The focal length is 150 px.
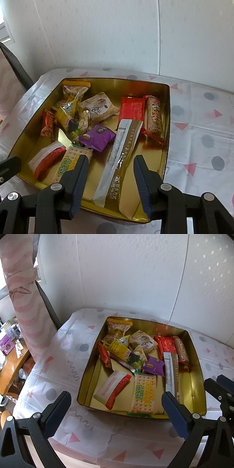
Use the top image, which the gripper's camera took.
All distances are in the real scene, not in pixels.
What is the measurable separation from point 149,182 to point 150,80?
378mm

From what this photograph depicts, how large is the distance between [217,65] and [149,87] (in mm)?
231

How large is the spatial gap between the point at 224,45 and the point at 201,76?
0.126 metres

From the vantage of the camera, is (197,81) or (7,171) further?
(197,81)

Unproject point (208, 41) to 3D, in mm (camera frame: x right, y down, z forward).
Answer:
(248, -201, 306)

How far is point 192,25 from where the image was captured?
0.291 m

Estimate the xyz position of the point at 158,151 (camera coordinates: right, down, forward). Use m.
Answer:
(0.079, 0.065, 0.269)

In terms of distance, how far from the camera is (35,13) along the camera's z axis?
0.379 metres

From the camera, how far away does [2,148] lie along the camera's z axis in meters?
0.302

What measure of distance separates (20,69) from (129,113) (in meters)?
0.529

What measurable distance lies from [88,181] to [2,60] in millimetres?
507

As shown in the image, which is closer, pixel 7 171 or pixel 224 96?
pixel 7 171

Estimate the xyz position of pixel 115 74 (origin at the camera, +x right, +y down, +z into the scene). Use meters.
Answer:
(-0.006, -0.135, 0.459)

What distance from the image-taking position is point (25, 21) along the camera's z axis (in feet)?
1.331

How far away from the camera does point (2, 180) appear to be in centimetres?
8.4

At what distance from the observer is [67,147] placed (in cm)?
29.6

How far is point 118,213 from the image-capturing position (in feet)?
0.626

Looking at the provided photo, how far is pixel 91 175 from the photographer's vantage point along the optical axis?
9.89 inches

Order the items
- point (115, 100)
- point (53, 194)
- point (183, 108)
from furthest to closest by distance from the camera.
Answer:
point (115, 100)
point (183, 108)
point (53, 194)

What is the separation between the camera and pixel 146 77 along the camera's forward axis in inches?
16.96

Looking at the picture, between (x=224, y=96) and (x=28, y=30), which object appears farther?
(x=28, y=30)

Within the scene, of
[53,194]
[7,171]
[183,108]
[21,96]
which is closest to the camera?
[53,194]

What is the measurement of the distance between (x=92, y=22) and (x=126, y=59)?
0.538 feet
